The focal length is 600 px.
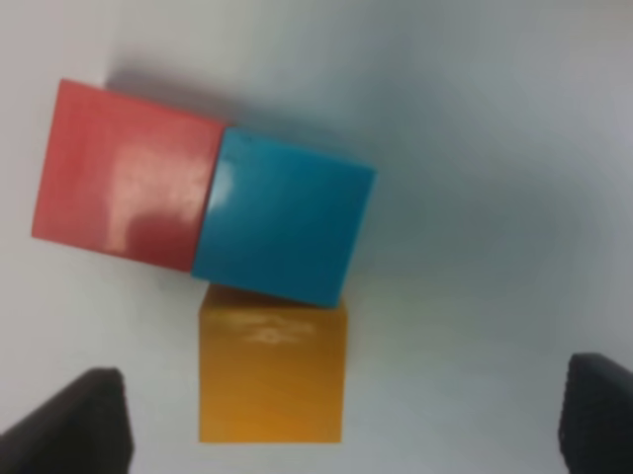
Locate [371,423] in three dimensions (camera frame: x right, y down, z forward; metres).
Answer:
(0.019, 0.068, 0.223)

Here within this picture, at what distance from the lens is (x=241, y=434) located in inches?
6.60

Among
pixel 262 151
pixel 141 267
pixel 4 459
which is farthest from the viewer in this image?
pixel 141 267

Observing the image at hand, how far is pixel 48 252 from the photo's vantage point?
7.94 inches

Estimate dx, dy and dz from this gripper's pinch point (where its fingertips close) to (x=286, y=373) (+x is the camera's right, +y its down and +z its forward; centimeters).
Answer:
(-1.1, 0.7, 4.4)

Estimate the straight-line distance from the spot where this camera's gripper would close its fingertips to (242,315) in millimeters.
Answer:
47

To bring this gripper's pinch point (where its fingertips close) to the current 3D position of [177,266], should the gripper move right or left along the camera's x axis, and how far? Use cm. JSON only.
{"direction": "left", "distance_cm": 3.9}

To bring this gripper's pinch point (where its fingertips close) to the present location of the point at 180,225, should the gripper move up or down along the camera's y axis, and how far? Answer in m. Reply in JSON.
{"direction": "up", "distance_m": 0.033}

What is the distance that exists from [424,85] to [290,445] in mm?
137

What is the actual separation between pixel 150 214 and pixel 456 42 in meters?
0.113

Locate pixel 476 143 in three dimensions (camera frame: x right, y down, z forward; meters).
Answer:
(0.053, -0.032, 0.204)

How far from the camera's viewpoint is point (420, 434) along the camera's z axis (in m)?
0.225

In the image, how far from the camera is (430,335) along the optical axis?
8.55 inches

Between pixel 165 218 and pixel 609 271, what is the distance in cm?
15.6

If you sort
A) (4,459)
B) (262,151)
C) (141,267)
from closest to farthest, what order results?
(4,459), (262,151), (141,267)

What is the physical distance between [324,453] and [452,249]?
0.089m

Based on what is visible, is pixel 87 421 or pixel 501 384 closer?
pixel 87 421

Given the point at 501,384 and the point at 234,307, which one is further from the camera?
the point at 501,384

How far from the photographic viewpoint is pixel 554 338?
22.0 cm

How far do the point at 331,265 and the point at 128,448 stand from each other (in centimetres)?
6.5

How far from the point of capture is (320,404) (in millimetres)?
167

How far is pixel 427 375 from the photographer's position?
0.722 feet

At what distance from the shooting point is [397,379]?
0.220 m

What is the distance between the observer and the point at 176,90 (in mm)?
195

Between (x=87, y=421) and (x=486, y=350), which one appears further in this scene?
(x=486, y=350)

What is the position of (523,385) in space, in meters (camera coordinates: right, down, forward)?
(0.075, 0.054, 0.223)

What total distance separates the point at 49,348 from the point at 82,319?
0.050 feet
